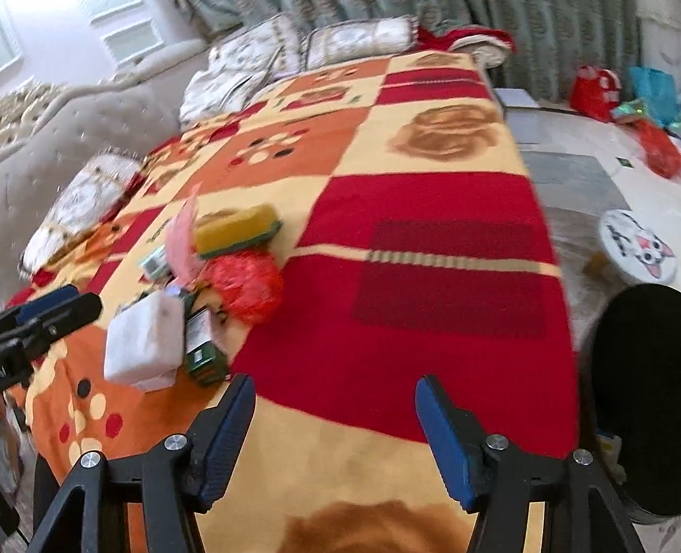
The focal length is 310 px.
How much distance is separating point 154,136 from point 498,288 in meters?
1.705

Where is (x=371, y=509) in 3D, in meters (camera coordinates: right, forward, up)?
(0.018, 0.135, -0.126)

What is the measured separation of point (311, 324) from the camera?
0.229 meters

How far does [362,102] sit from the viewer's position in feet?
1.800

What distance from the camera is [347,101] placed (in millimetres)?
574

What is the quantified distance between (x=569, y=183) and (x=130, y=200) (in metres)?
1.654

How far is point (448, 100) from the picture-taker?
1.513 ft

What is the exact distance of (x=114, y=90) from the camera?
3.725 feet

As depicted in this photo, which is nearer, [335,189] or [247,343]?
[247,343]

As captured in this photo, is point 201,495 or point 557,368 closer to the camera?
point 201,495

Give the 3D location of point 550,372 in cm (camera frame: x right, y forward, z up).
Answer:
(13.1, 15.5, -5.6)

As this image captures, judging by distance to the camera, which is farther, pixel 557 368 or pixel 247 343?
pixel 247 343

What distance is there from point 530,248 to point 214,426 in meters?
0.247

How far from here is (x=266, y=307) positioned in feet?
0.712

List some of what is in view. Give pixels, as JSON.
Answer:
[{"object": "padded headboard", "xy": [25, 155]}, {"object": "black bin", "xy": [662, 397]}, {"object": "cat-face stool", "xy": [639, 253]}]

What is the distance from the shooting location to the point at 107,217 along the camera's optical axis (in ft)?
2.910

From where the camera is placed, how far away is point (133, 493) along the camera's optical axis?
2.14 inches

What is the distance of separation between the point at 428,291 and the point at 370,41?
1586 mm
